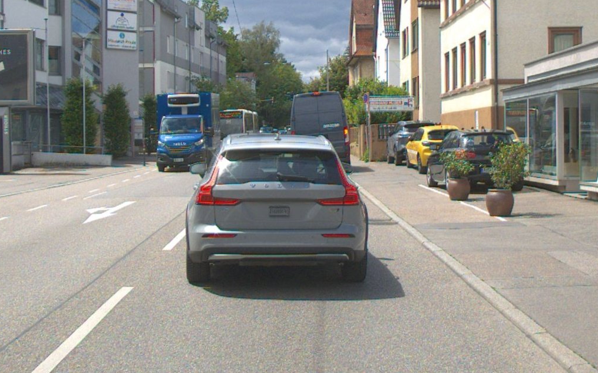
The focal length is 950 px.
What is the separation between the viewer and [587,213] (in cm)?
1632

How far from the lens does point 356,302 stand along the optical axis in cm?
876

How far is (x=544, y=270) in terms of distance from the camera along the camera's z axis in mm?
10275

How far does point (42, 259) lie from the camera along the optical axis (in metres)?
11.6

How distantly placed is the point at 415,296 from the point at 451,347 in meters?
2.05

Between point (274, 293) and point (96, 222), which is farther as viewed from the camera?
point (96, 222)

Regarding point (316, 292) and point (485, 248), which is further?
point (485, 248)

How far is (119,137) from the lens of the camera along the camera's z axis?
51870 millimetres

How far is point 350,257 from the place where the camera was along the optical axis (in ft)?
29.3

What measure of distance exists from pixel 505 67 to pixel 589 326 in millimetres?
24202

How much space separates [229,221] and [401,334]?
2246 millimetres

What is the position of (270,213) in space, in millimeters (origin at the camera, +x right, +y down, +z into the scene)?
(-271, 243, 8900)

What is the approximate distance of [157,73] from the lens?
7792 centimetres

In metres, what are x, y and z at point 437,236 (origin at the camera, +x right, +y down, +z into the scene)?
(2.02, 0.69, 13.98)

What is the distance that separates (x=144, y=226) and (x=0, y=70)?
2410 centimetres

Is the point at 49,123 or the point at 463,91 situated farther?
the point at 49,123

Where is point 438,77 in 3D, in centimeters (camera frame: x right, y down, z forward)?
(686, -513, 4654)

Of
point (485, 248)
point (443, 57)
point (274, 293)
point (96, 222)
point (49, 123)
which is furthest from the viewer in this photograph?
point (49, 123)

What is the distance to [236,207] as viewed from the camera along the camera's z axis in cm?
890

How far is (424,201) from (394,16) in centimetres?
4422

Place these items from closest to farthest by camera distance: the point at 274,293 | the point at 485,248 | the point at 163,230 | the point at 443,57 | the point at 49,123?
the point at 274,293 → the point at 485,248 → the point at 163,230 → the point at 443,57 → the point at 49,123

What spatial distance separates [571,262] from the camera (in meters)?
10.9

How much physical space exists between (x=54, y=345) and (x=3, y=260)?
5.04m
